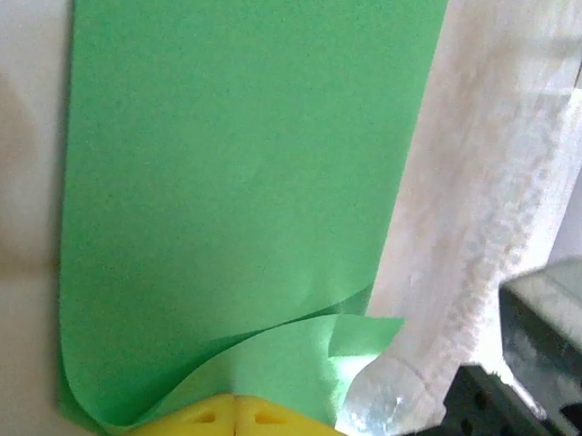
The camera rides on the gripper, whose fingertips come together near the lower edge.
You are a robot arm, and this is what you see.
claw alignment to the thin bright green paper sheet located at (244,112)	right by 0.1 centimetres; up by 6.1 centimetres
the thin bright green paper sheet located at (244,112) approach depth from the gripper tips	0.5 centimetres
